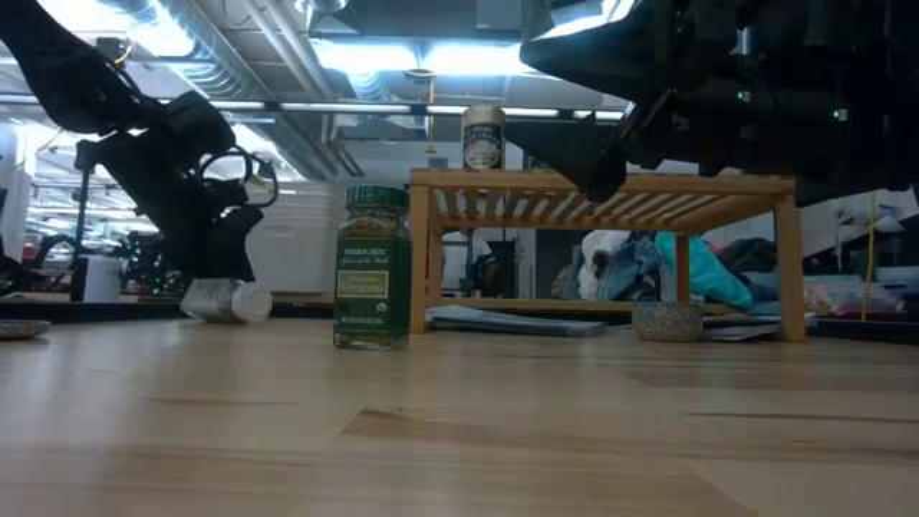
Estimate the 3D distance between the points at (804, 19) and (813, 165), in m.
0.090
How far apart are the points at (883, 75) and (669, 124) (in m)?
0.135
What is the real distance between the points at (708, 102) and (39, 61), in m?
0.558
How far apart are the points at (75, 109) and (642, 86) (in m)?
0.499
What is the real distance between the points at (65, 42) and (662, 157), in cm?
54.3
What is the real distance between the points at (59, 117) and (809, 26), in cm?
63.0
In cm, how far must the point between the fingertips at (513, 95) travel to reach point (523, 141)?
4.3
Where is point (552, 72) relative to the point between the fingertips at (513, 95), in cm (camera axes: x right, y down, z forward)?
1.7, 0.3, -4.5
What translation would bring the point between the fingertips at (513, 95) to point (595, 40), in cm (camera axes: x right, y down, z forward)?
3.9, -1.3, -5.1
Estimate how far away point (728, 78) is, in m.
0.287
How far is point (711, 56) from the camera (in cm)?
21.5
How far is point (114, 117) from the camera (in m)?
0.461
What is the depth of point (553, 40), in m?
0.265
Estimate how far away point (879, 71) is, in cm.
28.6
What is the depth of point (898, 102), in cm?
28.1
